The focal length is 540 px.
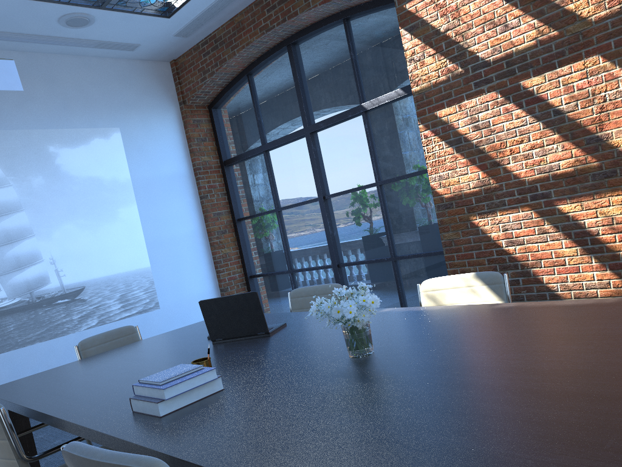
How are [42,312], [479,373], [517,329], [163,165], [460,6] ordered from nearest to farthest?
[479,373], [517,329], [460,6], [42,312], [163,165]

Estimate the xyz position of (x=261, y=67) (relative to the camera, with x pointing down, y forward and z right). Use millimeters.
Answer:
(-2386, 6846, -630)

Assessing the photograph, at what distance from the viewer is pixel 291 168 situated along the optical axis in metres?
6.79

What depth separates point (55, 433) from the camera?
4972 mm

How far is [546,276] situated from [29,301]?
5.22 metres

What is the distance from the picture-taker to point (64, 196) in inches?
247

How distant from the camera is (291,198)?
22.6ft

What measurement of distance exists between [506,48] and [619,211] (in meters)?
1.50

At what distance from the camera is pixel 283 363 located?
2.42 meters

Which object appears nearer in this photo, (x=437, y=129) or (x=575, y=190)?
(x=575, y=190)

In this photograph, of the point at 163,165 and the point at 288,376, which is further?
the point at 163,165

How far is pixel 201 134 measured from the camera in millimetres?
7534

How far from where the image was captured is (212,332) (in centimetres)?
323

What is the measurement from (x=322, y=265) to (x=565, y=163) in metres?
3.34

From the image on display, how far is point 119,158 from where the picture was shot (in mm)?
6775

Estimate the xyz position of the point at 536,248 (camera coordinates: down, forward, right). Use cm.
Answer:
(-5, 429, 179)

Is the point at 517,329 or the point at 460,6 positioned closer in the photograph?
the point at 517,329

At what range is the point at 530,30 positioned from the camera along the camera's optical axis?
4.01 m

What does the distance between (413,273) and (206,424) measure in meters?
4.24

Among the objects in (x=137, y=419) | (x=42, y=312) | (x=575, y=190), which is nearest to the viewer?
(x=137, y=419)

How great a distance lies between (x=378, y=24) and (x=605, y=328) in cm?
444

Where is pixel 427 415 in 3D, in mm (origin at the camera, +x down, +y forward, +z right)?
(441, 1484, 322)

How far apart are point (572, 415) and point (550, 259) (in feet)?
10.5
